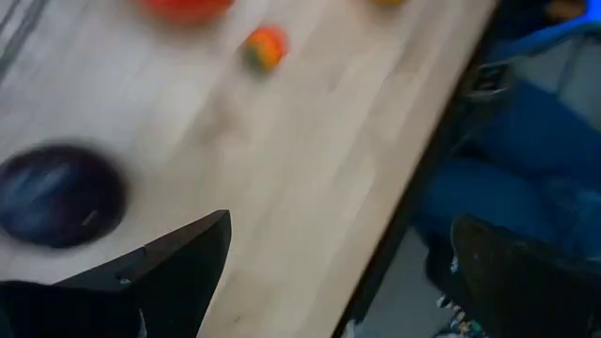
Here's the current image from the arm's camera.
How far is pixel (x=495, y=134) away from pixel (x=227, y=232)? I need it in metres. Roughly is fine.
0.72 meters.
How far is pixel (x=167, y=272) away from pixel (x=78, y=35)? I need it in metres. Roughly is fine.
0.21 meters.
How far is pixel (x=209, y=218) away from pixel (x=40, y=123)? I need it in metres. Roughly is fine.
0.18 meters.
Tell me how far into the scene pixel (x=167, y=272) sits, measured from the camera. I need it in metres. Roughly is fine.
0.07 meters.
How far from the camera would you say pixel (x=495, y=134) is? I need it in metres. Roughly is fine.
0.66 meters.
